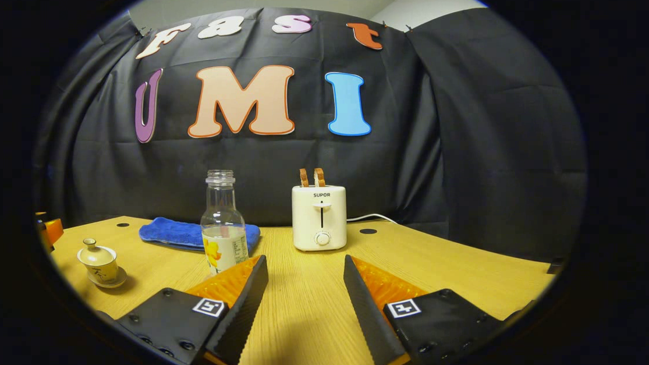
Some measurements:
How far apart, point to point, are the white toaster at [319, 216] and the spot at [198, 168], in cm?
46.1

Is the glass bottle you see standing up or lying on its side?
The bottle is standing upright.

Which of the white toaster at [319, 216] and the spot at [460, 139] is the camera farther from?
spot at [460, 139]

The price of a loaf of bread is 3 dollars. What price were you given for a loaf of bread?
3 dollars

In the actual world, the spot at [425, 118] is how far from the spot at [460, 139], in cm?
17.4

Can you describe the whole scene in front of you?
I see a light wooden table with a white toaster, a clear glass bottle, a blue cloth and a small lidded cup on a saucer. Behind it hangs a black curtain decorated with large colourful letters, including U, M and I. My two gripper fingers reach in from the bottom of the view.

Straight-line distance, the spot at [270, 176] to the spot at [222, 99], in cm?
36.2

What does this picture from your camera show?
It shows a wooden tabletop with a few kitchen items on it, in front of a black curtain with colourful letters, seen between two gripper fingers.

